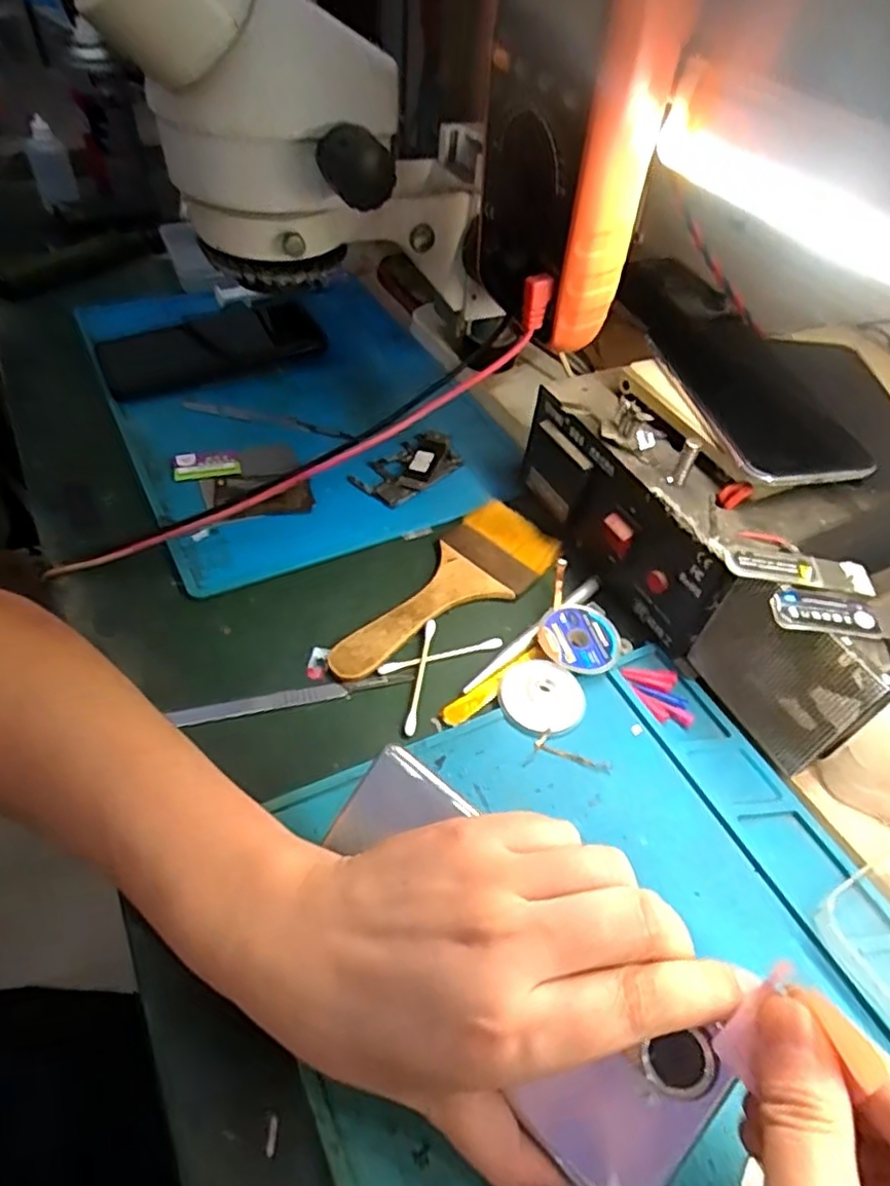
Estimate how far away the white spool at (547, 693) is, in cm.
35.2
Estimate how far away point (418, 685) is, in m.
0.358
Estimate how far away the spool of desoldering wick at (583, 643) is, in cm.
37.7
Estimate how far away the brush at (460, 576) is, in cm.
39.8
